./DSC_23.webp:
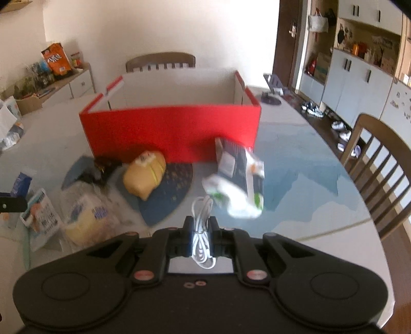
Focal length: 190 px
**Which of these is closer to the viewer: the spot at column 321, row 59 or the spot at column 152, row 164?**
The spot at column 152, row 164

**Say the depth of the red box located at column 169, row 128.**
27.1 cm

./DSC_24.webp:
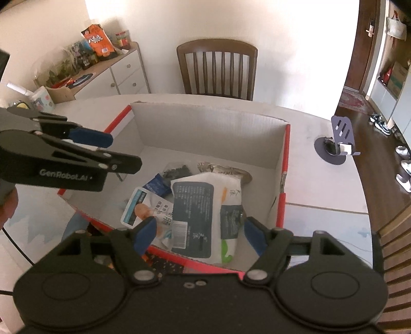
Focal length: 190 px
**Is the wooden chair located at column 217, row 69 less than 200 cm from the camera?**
Yes

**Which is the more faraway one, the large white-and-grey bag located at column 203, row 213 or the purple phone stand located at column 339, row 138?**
The purple phone stand

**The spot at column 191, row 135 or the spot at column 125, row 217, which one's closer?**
The spot at column 125, row 217

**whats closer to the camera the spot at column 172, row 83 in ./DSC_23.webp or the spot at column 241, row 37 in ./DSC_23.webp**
The spot at column 172, row 83 in ./DSC_23.webp

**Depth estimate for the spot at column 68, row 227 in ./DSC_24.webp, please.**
29.6 cm

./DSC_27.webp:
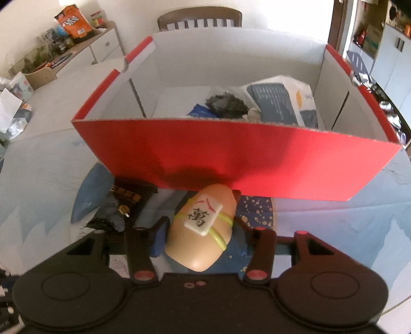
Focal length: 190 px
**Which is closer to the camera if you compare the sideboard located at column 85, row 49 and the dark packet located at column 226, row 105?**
The dark packet

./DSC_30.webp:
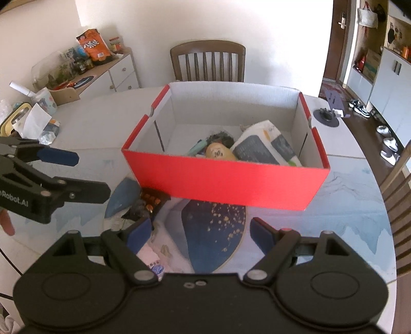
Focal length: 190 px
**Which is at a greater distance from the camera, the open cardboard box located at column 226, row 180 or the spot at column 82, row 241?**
The open cardboard box located at column 226, row 180

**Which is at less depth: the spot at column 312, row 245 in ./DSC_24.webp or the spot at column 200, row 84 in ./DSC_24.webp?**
The spot at column 312, row 245 in ./DSC_24.webp

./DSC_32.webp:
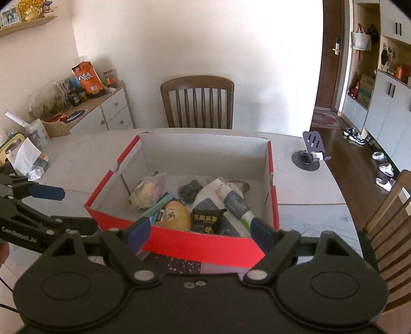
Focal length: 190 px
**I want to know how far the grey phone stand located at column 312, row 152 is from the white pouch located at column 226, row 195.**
26.4 cm

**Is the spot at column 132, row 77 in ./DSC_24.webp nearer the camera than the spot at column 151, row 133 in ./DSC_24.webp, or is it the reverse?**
The spot at column 151, row 133 in ./DSC_24.webp

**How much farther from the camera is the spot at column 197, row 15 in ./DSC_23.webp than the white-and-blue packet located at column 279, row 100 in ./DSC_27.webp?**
71.4 cm

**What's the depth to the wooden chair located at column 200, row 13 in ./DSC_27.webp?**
74.9 cm

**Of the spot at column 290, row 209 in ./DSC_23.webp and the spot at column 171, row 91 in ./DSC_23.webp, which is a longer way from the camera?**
The spot at column 171, row 91 in ./DSC_23.webp

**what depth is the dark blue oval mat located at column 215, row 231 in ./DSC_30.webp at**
27.9 cm

